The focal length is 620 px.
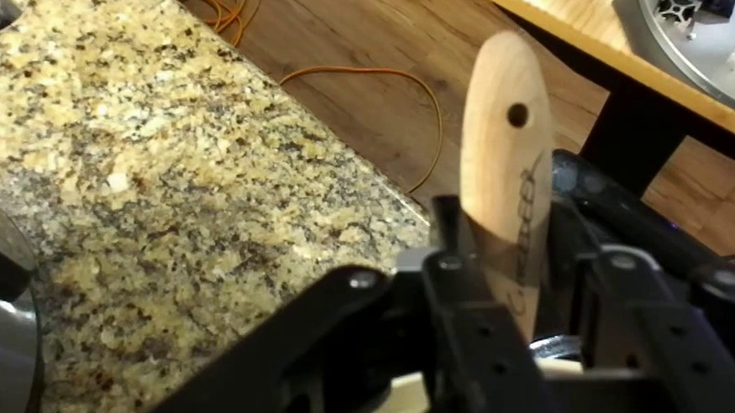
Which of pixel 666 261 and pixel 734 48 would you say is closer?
pixel 666 261

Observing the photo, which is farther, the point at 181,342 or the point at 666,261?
the point at 181,342

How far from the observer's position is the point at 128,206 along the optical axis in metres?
0.42

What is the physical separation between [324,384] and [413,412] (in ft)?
0.50

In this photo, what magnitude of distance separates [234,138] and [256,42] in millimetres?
1215

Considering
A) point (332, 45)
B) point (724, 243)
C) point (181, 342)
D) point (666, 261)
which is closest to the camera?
point (666, 261)

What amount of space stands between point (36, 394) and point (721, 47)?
1.569ft

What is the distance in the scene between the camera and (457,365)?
90mm

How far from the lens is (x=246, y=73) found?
46.8cm

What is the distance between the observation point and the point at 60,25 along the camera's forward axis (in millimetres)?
493

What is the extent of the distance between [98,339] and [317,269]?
0.14 m

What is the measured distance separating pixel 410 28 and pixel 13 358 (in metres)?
1.42

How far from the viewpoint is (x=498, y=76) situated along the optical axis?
143mm

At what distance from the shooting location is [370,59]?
1549mm

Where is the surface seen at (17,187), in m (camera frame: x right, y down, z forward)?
(-0.237, -0.013, 0.428)

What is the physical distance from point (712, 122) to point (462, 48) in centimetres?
119.0

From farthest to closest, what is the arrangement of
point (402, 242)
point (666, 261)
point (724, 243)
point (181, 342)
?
point (724, 243) > point (402, 242) > point (181, 342) > point (666, 261)

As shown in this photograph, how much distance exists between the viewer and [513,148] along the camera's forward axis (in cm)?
14.4

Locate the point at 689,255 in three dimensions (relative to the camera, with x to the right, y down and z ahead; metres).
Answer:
(0.174, 0.027, 0.328)

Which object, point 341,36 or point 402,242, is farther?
point 341,36

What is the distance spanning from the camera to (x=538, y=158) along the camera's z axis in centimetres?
14.6

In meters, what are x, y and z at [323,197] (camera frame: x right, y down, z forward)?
(-0.029, -0.006, 0.418)

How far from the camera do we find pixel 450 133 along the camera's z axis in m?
1.44
